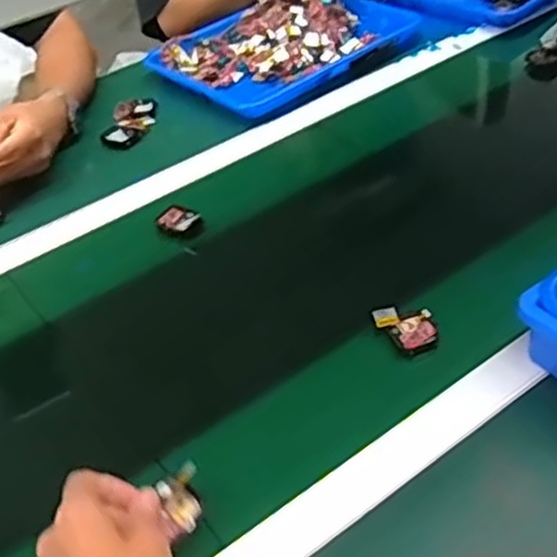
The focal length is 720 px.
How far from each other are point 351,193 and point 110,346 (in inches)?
22.68

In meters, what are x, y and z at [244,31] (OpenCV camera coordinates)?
(-0.048, -0.338, 1.039)

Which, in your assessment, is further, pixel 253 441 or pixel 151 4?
pixel 151 4

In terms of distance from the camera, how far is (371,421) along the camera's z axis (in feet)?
2.044

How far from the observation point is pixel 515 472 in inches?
20.34

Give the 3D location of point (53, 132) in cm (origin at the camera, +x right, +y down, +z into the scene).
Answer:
(-26.2, -16.6, 85.8)

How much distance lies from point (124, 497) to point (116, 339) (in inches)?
22.61

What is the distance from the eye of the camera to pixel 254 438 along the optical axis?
25.33 inches

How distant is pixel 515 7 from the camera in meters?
1.039

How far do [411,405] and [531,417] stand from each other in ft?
0.343

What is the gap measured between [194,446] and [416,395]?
8.06 inches

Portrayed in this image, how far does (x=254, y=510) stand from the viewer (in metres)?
0.637

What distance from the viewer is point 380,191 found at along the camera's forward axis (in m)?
1.423

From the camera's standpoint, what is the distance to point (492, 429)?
53.9 cm

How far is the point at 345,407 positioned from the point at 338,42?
589 millimetres

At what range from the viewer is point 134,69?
1019 mm

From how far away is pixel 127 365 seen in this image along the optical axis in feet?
3.400

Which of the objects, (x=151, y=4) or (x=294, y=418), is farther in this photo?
(x=151, y=4)

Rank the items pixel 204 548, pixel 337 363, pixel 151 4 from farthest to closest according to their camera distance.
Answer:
pixel 151 4, pixel 337 363, pixel 204 548

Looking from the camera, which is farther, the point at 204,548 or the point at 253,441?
the point at 253,441

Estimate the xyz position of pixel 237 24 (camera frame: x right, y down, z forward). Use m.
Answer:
(-0.058, -0.354, 1.057)

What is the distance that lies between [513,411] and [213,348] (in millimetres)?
509

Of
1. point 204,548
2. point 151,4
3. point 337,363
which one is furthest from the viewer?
point 151,4
